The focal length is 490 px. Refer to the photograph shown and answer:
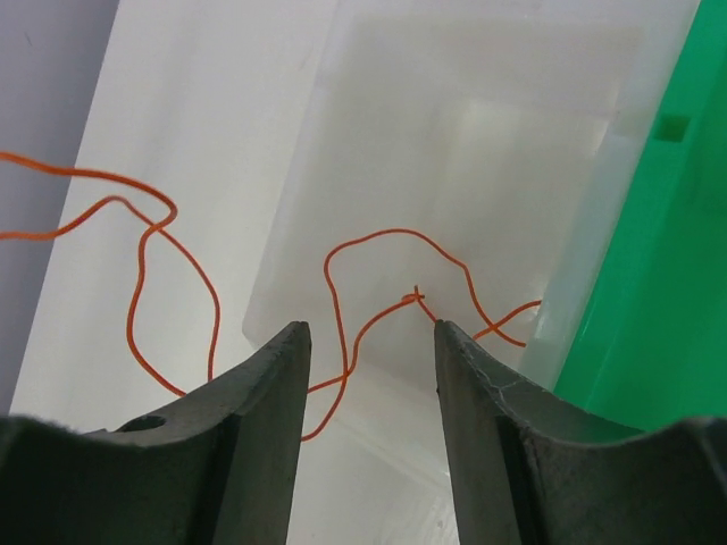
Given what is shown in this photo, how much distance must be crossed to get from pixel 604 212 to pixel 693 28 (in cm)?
5.0

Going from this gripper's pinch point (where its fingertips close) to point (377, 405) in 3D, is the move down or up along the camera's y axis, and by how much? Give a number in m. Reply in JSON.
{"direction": "down", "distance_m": 0.053}

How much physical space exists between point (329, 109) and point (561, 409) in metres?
0.15

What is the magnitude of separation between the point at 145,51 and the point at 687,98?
0.41m

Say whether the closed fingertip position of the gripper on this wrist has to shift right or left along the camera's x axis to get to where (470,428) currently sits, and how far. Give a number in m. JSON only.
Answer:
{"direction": "right", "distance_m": 0.018}

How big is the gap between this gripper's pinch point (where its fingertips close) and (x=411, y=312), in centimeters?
10.1

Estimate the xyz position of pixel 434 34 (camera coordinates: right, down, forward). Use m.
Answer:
(0.027, -0.091, 0.187)

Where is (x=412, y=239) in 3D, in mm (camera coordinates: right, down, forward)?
(25, -17, 252)

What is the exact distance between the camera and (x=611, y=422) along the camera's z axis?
0.07m

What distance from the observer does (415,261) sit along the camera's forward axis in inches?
9.83

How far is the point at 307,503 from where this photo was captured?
27.8 centimetres

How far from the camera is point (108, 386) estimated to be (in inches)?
15.79

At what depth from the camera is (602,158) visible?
0.14 metres

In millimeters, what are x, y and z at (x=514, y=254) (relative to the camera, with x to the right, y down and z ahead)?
(68, -8, 220)

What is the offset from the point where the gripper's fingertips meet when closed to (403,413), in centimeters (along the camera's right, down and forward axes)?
(1.9, 5.4, 9.8)

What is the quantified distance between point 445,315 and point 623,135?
124 millimetres

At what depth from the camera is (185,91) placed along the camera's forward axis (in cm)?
37.3

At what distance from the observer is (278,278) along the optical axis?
0.20m

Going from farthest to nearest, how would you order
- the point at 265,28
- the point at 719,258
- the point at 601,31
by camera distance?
the point at 265,28 → the point at 719,258 → the point at 601,31

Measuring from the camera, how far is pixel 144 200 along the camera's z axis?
15.38 inches

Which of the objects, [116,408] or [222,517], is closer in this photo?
[222,517]

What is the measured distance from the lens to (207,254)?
0.34m

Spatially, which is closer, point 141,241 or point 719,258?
point 719,258

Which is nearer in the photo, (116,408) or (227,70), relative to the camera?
(227,70)

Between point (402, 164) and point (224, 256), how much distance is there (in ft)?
0.47

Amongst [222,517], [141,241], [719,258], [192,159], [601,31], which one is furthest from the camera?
[141,241]

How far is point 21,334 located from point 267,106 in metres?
0.40
